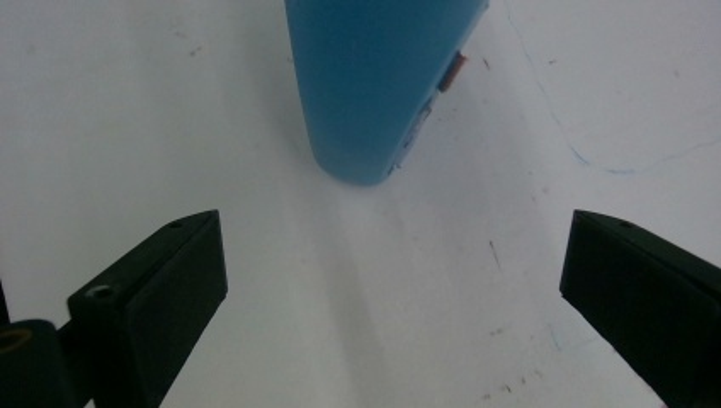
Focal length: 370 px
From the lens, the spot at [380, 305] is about 19 centimeters away.
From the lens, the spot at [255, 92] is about 20 centimeters away.
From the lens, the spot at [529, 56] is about 21 centimeters away.
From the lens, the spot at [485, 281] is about 19 centimeters away.
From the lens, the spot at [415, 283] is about 19 centimeters away.
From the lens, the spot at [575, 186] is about 20 centimeters away.
